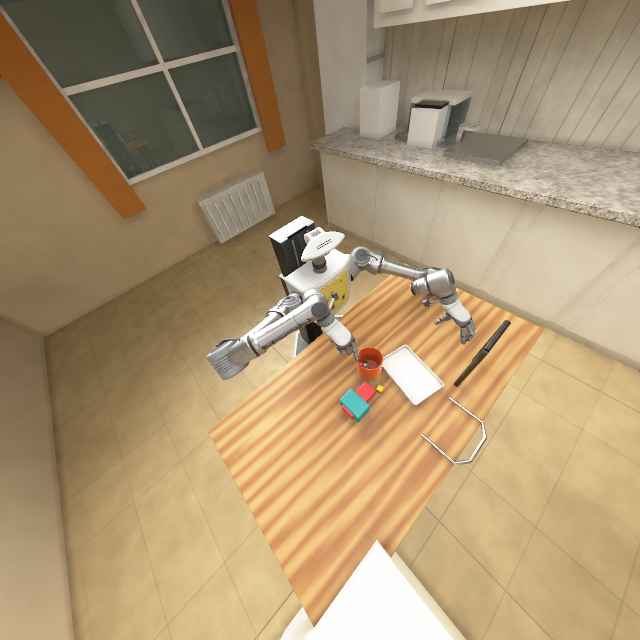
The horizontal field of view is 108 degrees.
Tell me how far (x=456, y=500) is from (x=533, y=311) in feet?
4.923

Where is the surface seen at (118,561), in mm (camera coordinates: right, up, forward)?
(-1158, -1388, 1334)

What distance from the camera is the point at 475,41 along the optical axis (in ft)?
5.371

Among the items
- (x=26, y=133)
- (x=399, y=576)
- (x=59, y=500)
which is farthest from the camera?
(x=26, y=133)

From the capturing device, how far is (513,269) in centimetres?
173.8

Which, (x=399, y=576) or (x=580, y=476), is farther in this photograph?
(x=580, y=476)

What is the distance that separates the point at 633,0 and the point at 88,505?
4.222m

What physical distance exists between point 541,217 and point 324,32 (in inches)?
96.77

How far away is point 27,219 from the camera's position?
6.689ft

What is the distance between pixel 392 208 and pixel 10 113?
305.6 cm

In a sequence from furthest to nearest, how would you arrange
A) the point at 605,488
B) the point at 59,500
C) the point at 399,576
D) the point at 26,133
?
the point at 26,133 > the point at 59,500 > the point at 605,488 > the point at 399,576

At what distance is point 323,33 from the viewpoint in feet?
6.908

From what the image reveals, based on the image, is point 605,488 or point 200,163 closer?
point 605,488

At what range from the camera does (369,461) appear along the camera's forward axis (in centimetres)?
79.9

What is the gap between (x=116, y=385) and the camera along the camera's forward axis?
2051mm

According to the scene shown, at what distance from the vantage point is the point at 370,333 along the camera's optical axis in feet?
3.622

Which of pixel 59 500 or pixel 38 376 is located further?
pixel 38 376

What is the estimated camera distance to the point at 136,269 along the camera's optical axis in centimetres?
279.3

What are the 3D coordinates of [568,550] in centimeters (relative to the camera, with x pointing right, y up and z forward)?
(120.9, -112.1, 112.9)

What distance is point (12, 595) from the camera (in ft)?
3.625

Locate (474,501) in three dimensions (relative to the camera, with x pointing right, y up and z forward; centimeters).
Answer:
(85.2, -100.1, 128.0)

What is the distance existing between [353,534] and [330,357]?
59.7 centimetres

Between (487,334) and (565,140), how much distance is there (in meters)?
1.731
